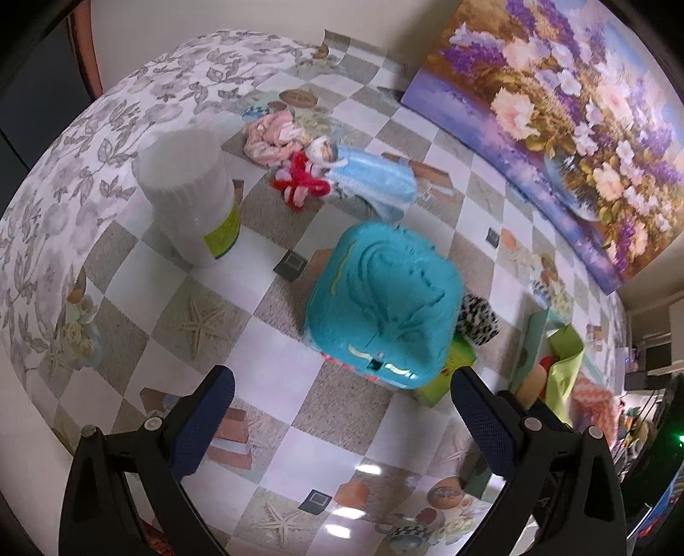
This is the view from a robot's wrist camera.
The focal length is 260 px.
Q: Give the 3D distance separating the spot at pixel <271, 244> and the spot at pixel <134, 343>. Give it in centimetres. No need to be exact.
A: ~15 centimetres
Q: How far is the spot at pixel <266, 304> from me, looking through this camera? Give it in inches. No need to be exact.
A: Around 8 inches.
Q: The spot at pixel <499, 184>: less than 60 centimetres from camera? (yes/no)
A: Yes
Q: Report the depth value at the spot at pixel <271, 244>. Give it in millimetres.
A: The depth is 214 millimetres.
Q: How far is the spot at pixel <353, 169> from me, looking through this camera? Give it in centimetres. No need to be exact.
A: About 23 centimetres.
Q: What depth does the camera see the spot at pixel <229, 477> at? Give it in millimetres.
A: The depth is 157 millimetres.
